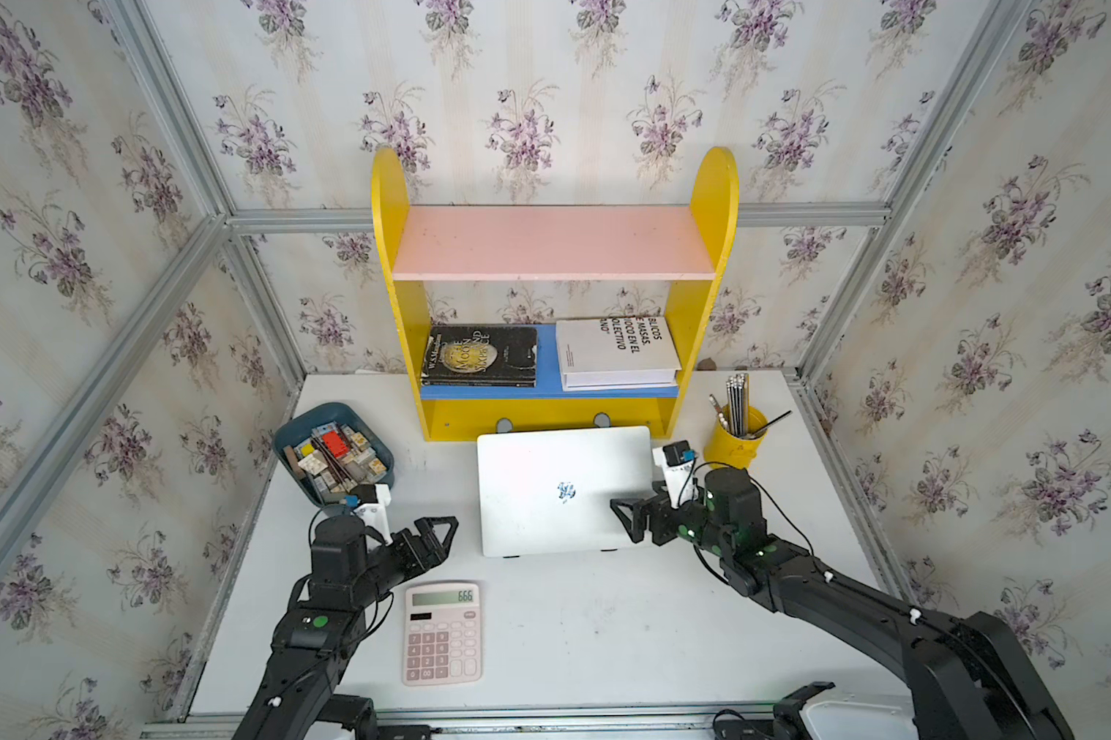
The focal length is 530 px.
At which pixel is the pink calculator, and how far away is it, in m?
(442, 622), 0.844 m
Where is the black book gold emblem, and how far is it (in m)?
(455, 355), 1.042 m
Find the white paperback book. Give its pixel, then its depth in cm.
(590, 354), 101.1 cm
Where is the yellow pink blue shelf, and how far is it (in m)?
(424, 244), 0.855 m
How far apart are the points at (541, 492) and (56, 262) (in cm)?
72.2
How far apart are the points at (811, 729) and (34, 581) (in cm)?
92.0
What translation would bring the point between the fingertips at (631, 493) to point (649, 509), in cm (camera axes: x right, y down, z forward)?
0.8, 0.9, -9.4
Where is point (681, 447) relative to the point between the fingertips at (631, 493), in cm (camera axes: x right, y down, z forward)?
5.2, -8.0, -10.6
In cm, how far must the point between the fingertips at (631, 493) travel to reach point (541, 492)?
15.7
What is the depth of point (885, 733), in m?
0.53
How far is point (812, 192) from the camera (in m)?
0.97
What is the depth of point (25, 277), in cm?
60.8
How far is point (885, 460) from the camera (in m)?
1.04
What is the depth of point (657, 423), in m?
1.13
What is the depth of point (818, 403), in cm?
124.2
